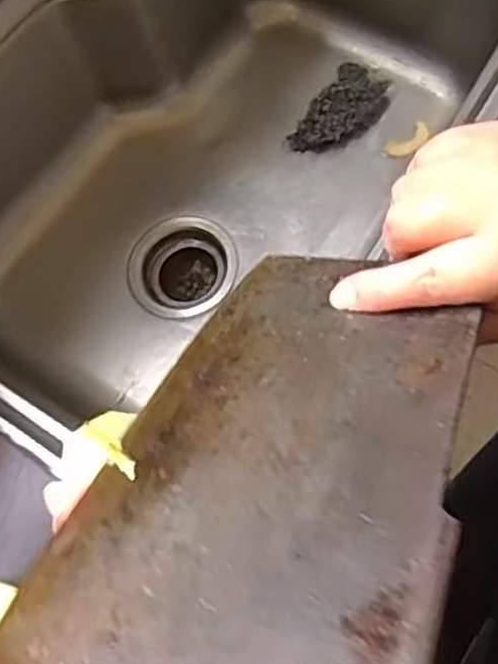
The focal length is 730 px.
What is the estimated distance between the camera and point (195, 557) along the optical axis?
0.226 metres

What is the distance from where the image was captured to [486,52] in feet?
2.240

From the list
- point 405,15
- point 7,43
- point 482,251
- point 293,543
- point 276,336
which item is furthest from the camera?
point 405,15

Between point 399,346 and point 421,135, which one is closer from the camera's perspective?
point 399,346

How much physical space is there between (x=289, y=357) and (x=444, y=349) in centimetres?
5.8

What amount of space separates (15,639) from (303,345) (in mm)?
130

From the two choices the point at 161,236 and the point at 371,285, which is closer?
the point at 371,285

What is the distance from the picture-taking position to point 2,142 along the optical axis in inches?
26.97

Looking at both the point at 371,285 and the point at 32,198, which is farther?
the point at 32,198

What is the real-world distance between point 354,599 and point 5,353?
21.22 inches

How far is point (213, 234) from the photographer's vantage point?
75.4 cm

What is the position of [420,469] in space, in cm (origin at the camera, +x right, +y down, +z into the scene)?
(5.2, 4.1, 22.6)

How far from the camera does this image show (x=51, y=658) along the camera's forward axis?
0.214 m

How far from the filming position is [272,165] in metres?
0.767

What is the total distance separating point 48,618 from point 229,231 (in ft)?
1.829

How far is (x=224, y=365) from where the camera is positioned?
11.23 inches

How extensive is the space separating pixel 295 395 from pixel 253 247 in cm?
48.8

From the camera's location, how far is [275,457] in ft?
0.805

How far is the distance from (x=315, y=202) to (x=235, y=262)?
0.332 feet

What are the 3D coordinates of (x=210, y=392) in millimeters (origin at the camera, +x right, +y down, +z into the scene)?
(-14, 21, 276)

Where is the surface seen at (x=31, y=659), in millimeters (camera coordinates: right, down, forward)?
(-57, 85, 215)

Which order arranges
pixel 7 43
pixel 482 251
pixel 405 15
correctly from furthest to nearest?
pixel 405 15, pixel 7 43, pixel 482 251

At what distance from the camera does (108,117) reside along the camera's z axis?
0.756 meters
